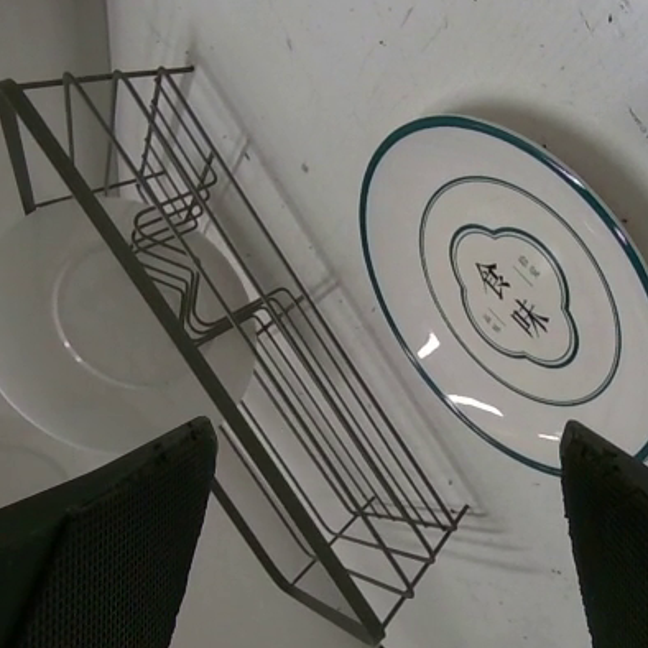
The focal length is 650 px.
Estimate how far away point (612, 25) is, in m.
0.196
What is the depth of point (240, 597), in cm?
103.6
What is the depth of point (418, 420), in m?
0.456
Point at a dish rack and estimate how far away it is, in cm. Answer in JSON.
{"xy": [361, 520], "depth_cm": 72.2}
